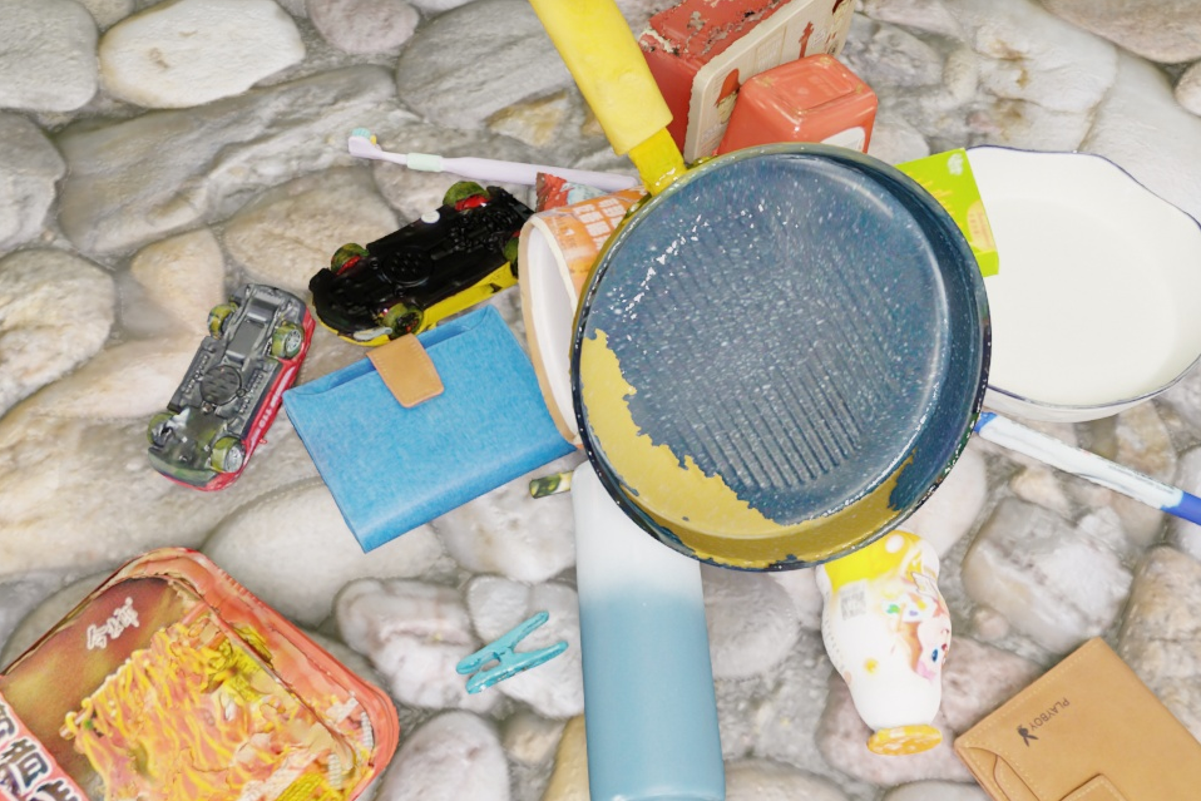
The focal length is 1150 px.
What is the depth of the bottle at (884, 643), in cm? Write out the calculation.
Edge pixels: (872, 543), (914, 754)
True span: about 10.6 cm
Apparent span = sqrt((914 - 872)^2 + (754 - 543)^2) = 215 px
Distance from the camera = focal length * true span / apparent span = 1150 * 10.6 / 215 = 56.7 cm
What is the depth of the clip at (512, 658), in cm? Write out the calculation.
Edge pixels: (457, 672), (548, 618)
True span: about 5.4 cm
Apparent span = sqrt((548 - 457)^2 + (672 - 618)^2) = 106 px
Distance from the camera = focal length * true span / apparent span = 1150 * 5.4 / 106 = 58.6 cm
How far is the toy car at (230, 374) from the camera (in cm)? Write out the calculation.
Edge pixels: (284, 291), (179, 484)
True span: about 12.2 cm
Apparent span = sqrt((284 - 179)^2 + (484 - 291)^2) = 220 px
Distance from the camera = focal length * true span / apparent span = 1150 * 12.2 / 220 = 63.8 cm
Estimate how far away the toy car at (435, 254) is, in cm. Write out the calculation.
Edge pixels: (323, 324), (530, 208)
True span: about 14.2 cm
Apparent span = sqrt((530 - 323)^2 + (324 - 208)^2) = 237 px
Distance from the camera = focal length * true span / apparent span = 1150 * 14.2 / 237 = 68.9 cm
